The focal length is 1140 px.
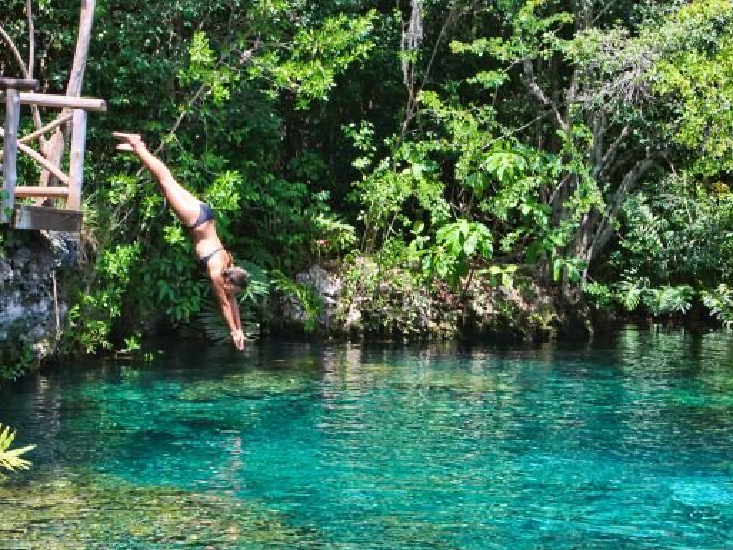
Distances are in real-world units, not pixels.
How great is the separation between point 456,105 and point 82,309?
8060 mm

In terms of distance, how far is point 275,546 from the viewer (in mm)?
7079

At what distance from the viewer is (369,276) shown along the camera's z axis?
18.8 meters

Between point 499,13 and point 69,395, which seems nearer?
point 69,395

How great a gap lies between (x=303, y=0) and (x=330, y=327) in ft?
17.4

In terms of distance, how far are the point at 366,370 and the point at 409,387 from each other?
1.56m

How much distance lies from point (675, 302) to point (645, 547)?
14.7 m

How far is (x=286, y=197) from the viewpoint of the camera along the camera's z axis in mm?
19340

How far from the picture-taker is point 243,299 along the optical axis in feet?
59.8

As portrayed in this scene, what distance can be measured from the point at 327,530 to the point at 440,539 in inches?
29.6

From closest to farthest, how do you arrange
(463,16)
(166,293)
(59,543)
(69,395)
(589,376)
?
1. (59,543)
2. (69,395)
3. (589,376)
4. (166,293)
5. (463,16)

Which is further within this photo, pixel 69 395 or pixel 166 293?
pixel 166 293

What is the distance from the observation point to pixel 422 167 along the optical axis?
19524 mm

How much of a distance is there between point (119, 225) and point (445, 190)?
7700mm

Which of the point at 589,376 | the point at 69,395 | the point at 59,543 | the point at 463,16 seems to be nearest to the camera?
the point at 59,543

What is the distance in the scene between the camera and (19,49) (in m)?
17.0

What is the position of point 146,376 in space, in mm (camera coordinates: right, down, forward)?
(-2778, 1281, 14398)

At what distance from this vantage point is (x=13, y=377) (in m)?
13.5

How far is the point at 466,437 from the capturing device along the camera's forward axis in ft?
35.0

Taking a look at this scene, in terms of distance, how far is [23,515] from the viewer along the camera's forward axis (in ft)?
25.1

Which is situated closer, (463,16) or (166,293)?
(166,293)

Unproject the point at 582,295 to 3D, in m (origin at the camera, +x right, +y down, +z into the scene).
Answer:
(3.96, 0.37, 20.86)

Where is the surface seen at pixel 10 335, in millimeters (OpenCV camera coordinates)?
(-4163, 702, 13355)
